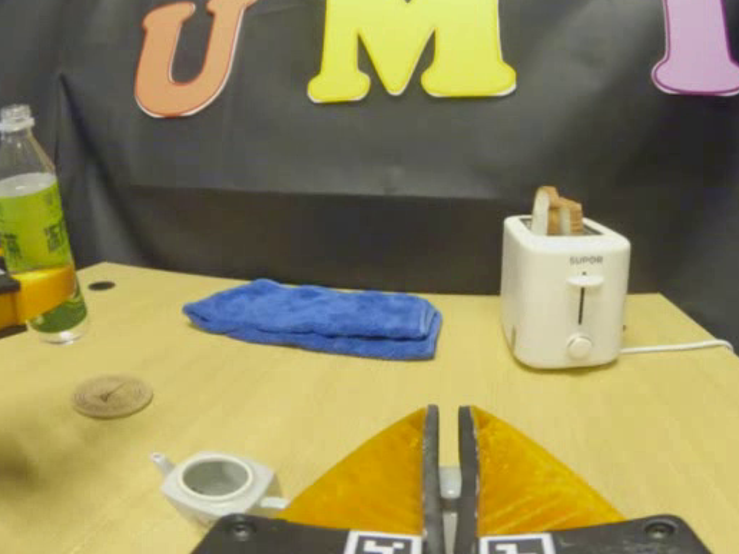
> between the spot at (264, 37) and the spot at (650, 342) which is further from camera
That would be the spot at (264, 37).
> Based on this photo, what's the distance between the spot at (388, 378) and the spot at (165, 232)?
About 63.4cm, straight-line.
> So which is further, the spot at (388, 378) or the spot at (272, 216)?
I think the spot at (272, 216).
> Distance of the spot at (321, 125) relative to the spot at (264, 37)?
Estimated: 23.9cm.
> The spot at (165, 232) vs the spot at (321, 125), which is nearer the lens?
The closer one is the spot at (321, 125).
